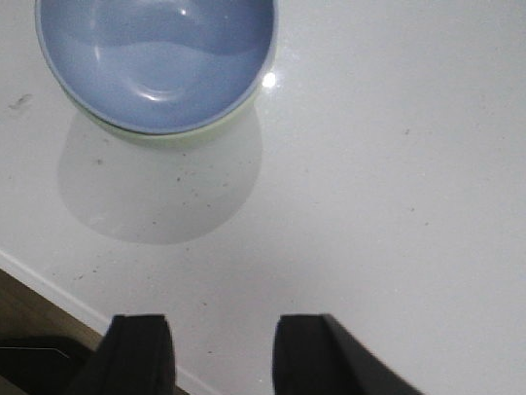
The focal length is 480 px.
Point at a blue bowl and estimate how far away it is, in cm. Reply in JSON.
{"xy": [157, 67], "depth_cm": 34.2}
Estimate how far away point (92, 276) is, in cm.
30.7
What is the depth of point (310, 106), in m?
0.34
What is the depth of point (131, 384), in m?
0.09
